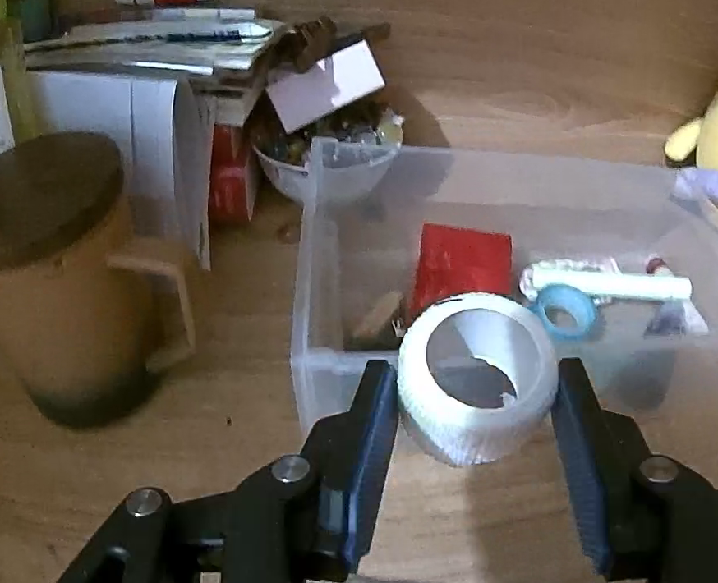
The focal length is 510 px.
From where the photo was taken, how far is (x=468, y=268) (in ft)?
0.931

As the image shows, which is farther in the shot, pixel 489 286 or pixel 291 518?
pixel 489 286

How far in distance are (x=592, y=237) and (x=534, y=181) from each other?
72mm

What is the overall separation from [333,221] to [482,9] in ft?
0.664

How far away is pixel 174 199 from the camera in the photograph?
0.246 metres

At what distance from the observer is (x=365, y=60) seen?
299 millimetres

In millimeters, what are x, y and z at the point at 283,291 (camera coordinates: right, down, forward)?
(-46, 1, 305)

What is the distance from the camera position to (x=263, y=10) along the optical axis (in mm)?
331

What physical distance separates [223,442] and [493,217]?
0.709ft

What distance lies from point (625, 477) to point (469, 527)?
14.8cm

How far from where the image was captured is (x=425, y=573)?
18.4 cm

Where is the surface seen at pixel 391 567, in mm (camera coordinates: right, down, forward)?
(8, 114, 187)

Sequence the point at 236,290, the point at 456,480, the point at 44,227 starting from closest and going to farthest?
the point at 44,227 → the point at 456,480 → the point at 236,290

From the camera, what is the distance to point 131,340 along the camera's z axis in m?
0.213

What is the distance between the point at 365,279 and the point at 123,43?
0.677 ft

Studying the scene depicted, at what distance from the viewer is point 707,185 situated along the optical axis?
0.326 meters

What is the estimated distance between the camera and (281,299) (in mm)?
300

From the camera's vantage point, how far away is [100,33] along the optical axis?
247 mm

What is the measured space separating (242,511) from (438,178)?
10.20 inches

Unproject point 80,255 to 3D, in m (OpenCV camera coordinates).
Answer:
(-0.106, -0.011, 0.169)

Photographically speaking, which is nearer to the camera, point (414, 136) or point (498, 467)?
point (498, 467)

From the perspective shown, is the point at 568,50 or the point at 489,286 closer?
the point at 489,286

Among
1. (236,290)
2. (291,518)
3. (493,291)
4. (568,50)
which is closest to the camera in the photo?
(291,518)
